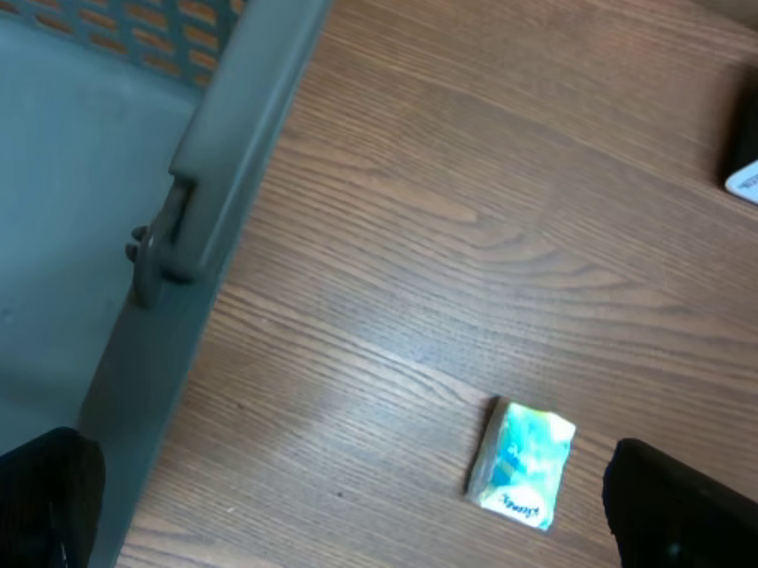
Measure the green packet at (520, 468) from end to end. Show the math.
Physical size ≈ 7.0 cm
Endpoints: (506, 515), (537, 413)
Apparent size = √((537 − 506)² + (515 − 413)²) = 107 px
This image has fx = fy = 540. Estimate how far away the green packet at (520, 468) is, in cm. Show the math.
Depth = focal length × physical size / apparent size = 540 × 7.0 / 107 = 35.3 cm
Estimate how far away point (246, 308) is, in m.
0.376
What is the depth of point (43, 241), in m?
0.365
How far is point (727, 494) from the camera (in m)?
0.072
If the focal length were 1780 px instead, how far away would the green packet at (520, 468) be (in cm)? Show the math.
Depth = focal length × physical size / apparent size = 1780 × 7.0 / 107 = 116.4 cm
